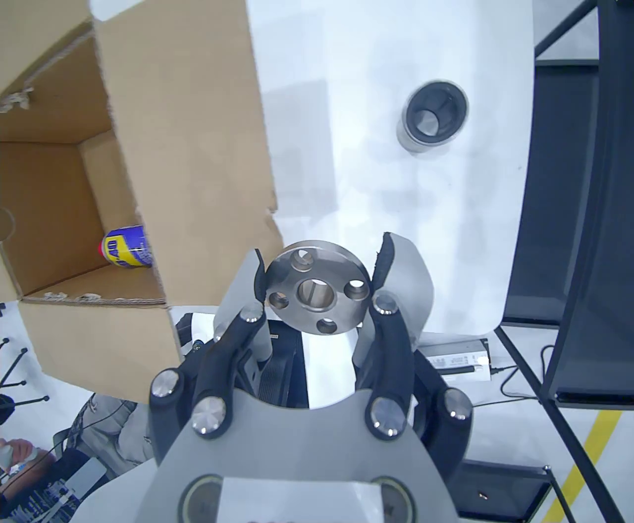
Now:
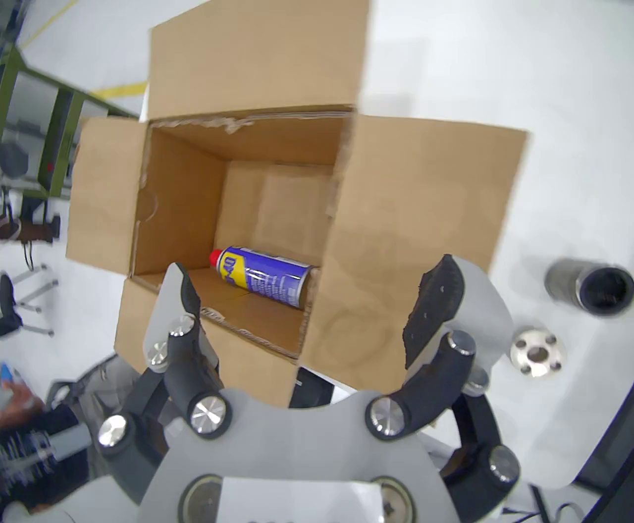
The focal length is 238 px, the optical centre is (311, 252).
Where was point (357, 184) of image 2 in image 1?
[122, 97]
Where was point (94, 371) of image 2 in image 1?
[85, 409]
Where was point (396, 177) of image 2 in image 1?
[148, 70]
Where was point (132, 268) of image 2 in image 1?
[18, 290]
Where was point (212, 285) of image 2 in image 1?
[108, 274]
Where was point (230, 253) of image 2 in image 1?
[110, 237]
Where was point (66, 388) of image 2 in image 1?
[68, 434]
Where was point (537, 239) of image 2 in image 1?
[381, 100]
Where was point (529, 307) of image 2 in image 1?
[398, 172]
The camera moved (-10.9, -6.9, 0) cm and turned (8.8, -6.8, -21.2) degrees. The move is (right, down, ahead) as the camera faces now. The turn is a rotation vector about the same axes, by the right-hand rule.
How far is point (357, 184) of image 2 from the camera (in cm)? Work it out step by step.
Match in image 1: (122, 97)
Lens distortion: too large to triangulate
Estimated depth ≈ 19.2 cm
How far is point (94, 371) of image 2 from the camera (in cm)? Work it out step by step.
Match in image 1: (85, 409)
Lens distortion: too large to triangulate
Estimated depth ≈ 81.0 cm
